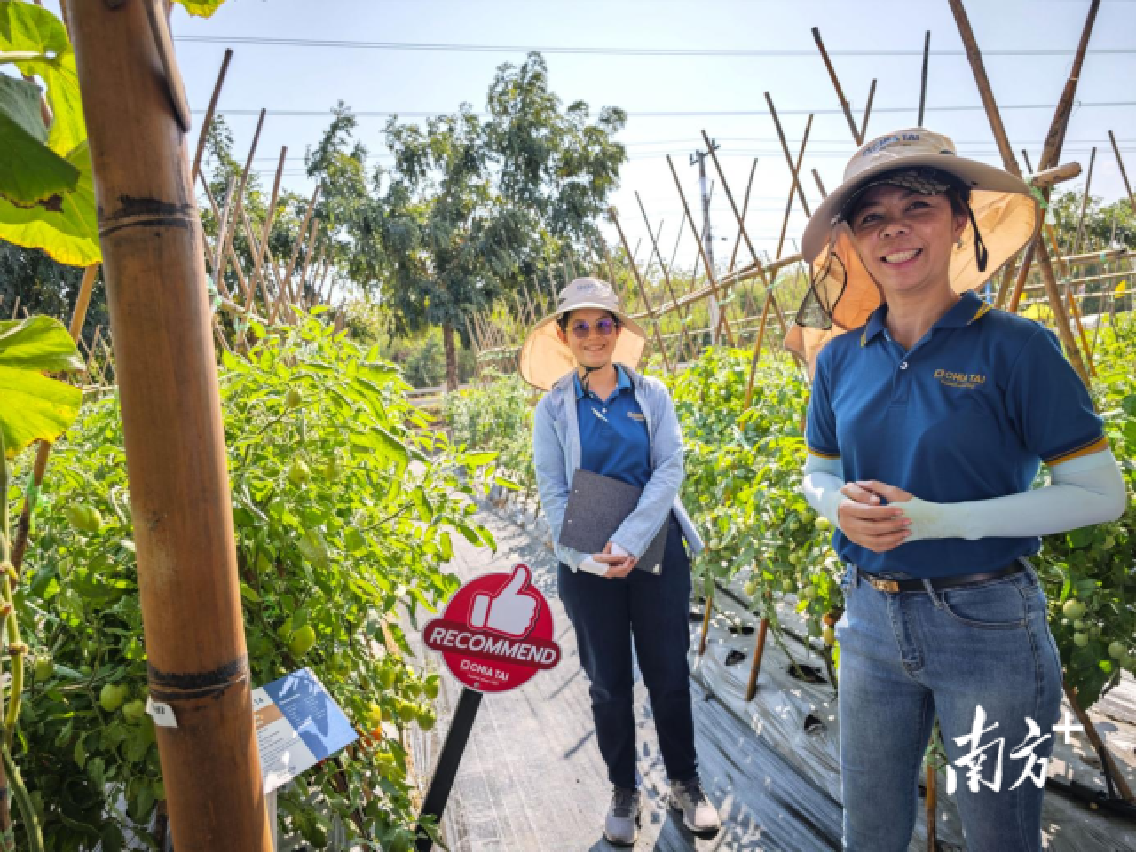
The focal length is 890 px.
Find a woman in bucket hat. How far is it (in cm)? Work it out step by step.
Pixel: (606, 583)
Edges: (579, 279), (696, 833)
Span in the image = sqrt((696 - 579)^2 + (833 - 279)^2) = 566 px
Real span ≈ 158.8 cm
Depth = focal length * real span / span in the image = 890 * 158.8 / 566 = 249.7 cm
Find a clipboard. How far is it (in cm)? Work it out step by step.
Pixel: (606, 517)
Edges: (570, 490), (661, 558)
Span in the image = sqrt((661 - 570)^2 + (558 - 490)^2) = 114 px
Real span ≈ 30.7 cm
Depth = focal length * real span / span in the image = 890 * 30.7 / 114 = 239.7 cm
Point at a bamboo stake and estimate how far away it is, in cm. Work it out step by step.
Pixel: (705, 261)
Edges: (670, 155), (732, 345)
Span in the image = sqrt((732 - 670)^2 + (345 - 155)^2) = 200 px
Real span ≈ 96.2 cm
Depth = focal length * real span / span in the image = 890 * 96.2 / 200 = 428.1 cm
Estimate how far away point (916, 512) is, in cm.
151.8
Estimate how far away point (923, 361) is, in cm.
159.6
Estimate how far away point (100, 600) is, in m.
1.583
